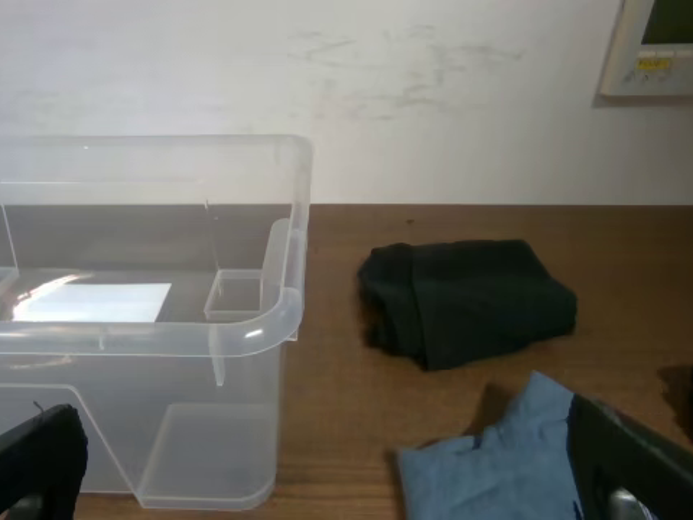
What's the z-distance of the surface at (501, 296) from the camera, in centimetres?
About 37.0 cm.
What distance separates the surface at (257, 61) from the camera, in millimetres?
The depth is 525 mm.
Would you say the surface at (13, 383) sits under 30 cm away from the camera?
Yes
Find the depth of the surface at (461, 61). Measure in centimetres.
About 54.1 cm from the camera.
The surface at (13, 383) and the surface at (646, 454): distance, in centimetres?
That's roughly 22.7 cm.
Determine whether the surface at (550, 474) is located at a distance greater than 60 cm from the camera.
No
